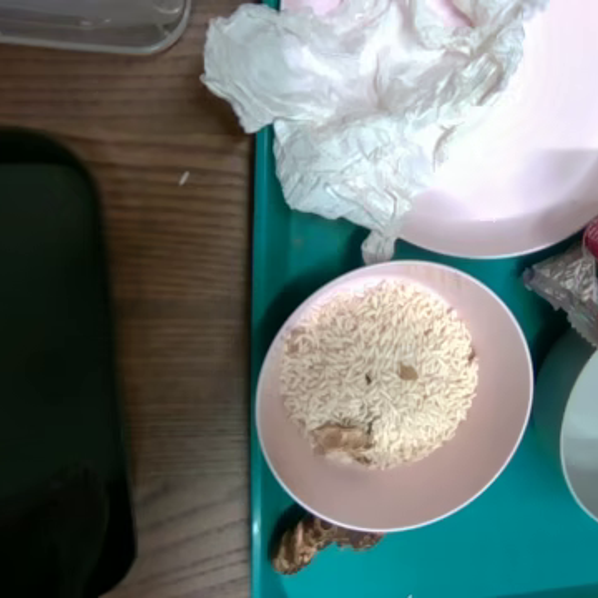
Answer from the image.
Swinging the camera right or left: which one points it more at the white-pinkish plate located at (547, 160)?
right
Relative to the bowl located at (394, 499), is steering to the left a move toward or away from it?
away from
